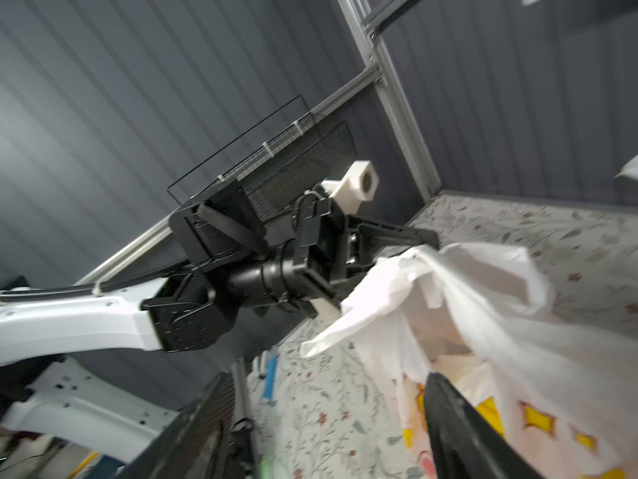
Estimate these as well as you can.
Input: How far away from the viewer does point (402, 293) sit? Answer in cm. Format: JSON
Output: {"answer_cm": 18.0}
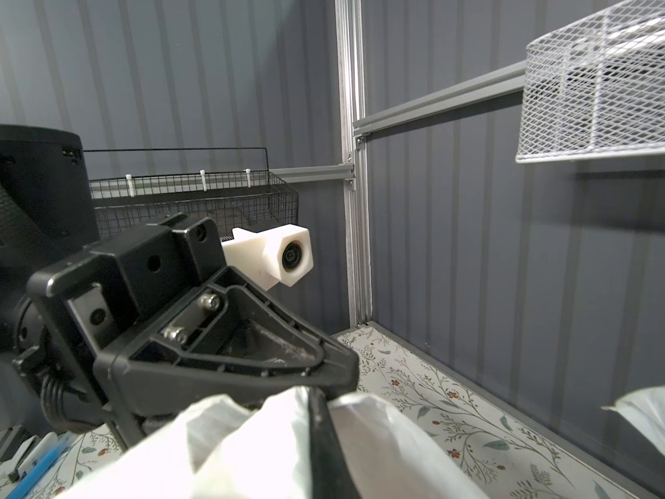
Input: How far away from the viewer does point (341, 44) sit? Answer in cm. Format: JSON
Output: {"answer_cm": 65.3}
